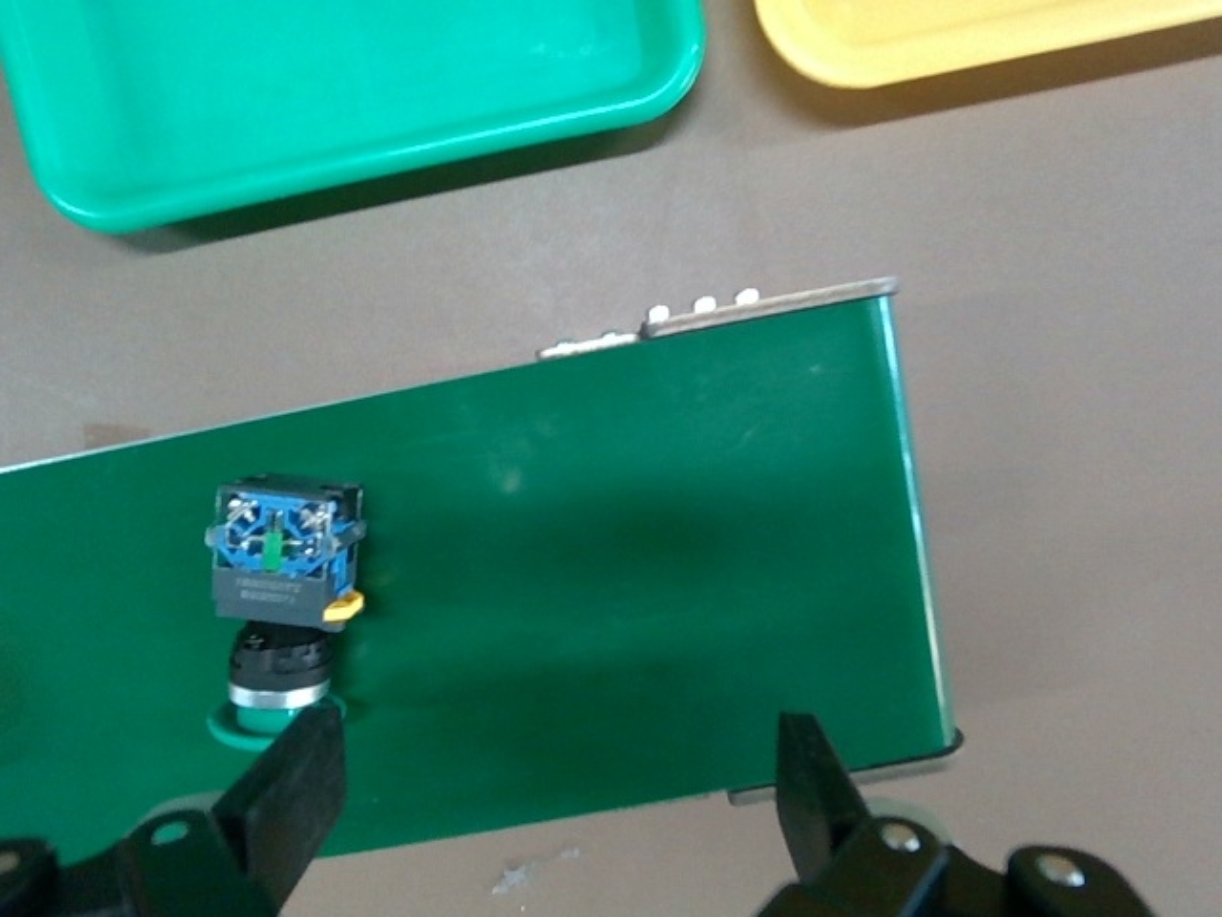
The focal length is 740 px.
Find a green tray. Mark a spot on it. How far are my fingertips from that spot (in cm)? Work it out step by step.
Where the fingertips would meet: at (567, 731), depth: about 16.4 cm
Green tray: at (642, 549), depth: about 23.5 cm
Forward = object depth - fingertip depth = 23.5 - 16.4 = 7.1 cm
Right of the fingertips: about 1.9 cm
Down from the fingertips: about -3.2 cm
Total distance = sqrt(forward^2 + right^2 + down^2) = sqrt(7.1^2 + 1.9^2 + (-3.2)^2) = 8.0 cm
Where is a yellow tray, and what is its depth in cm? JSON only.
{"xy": [951, 42], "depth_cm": 25.5}
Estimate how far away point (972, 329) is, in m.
0.293
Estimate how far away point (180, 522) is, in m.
0.237
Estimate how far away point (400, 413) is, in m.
0.231
